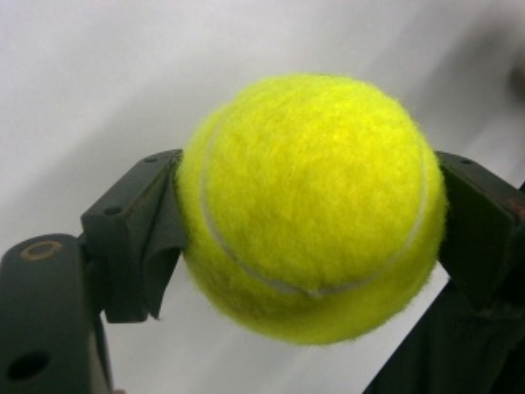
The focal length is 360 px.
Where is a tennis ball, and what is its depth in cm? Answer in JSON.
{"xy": [309, 183], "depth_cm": 6.2}
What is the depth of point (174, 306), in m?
0.161
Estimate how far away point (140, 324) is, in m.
0.156
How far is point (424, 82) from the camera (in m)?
0.193
